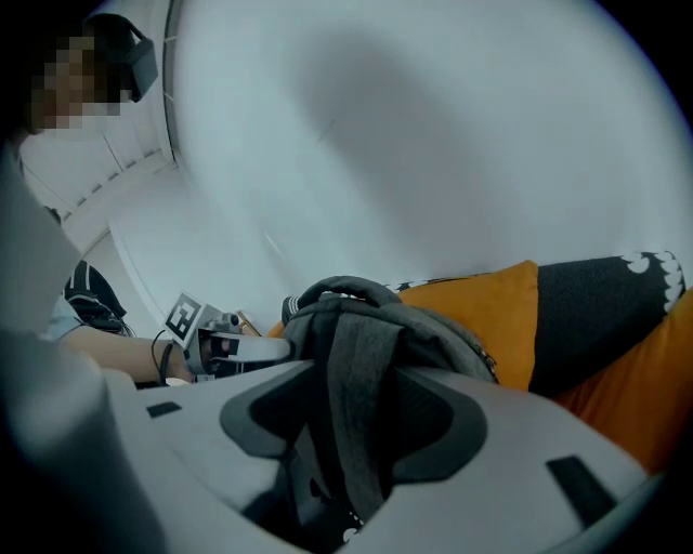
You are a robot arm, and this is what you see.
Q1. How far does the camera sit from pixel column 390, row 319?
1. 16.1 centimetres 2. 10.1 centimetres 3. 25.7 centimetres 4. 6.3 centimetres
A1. 2

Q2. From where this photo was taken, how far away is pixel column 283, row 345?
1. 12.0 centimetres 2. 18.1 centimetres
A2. 2

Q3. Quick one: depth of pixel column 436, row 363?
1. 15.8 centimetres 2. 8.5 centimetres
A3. 2

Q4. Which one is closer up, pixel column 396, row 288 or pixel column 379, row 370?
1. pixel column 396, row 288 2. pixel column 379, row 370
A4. 2

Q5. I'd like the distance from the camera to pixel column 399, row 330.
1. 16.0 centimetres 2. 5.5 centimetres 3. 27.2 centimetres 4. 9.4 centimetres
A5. 4

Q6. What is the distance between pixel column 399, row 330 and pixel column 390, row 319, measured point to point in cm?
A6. 0.9 centimetres

